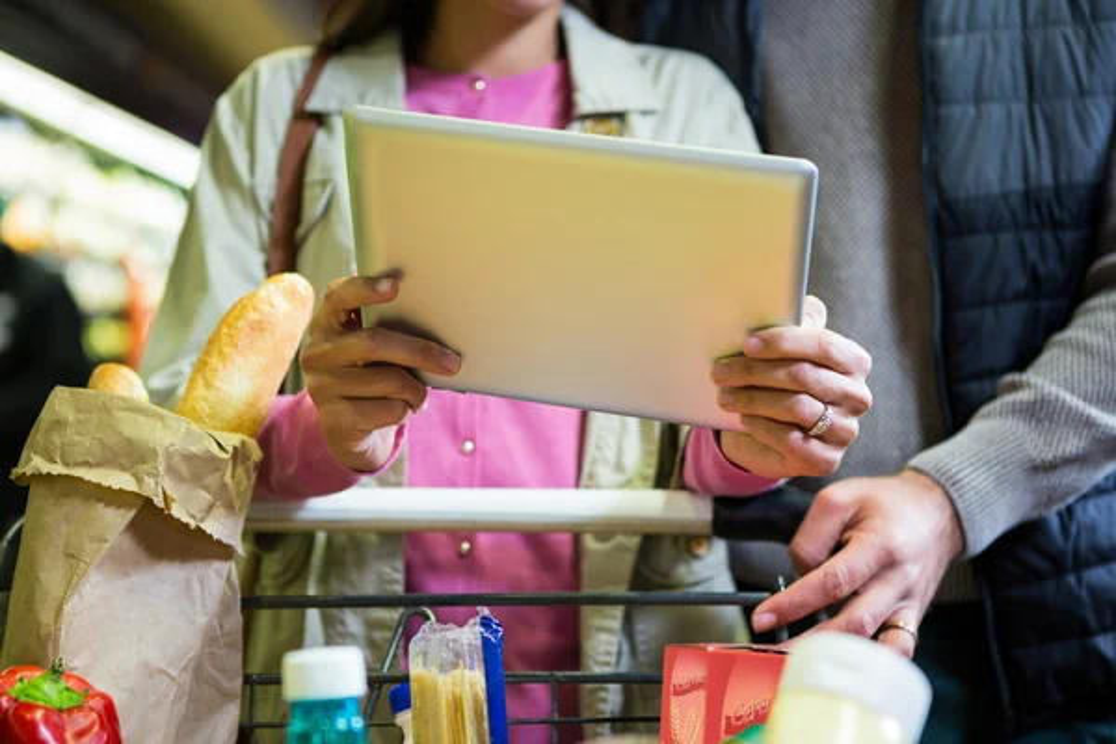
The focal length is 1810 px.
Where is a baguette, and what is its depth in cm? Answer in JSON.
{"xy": [248, 358], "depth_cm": 104.3}
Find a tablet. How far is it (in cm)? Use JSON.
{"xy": [579, 257], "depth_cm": 90.1}
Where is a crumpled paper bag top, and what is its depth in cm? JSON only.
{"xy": [146, 458], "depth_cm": 93.3}
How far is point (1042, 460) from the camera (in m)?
1.178
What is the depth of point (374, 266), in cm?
93.4
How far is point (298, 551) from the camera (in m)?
1.213
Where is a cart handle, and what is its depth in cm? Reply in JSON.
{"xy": [532, 514], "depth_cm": 105.5}
